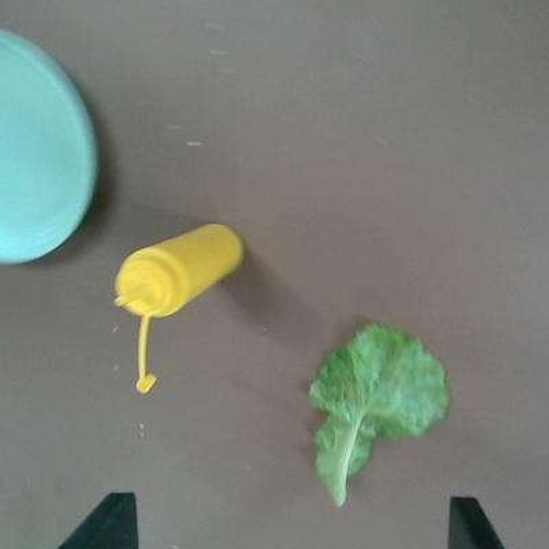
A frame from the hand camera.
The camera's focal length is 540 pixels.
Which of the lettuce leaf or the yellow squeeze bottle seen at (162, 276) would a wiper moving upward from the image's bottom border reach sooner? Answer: the lettuce leaf
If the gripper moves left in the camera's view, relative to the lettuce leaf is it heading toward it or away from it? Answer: away from it
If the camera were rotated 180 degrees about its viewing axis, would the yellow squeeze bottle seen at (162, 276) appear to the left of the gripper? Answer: no
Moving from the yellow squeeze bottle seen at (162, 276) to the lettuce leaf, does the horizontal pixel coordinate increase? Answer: yes
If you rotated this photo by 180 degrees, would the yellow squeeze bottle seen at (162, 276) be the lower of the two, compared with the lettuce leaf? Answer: yes
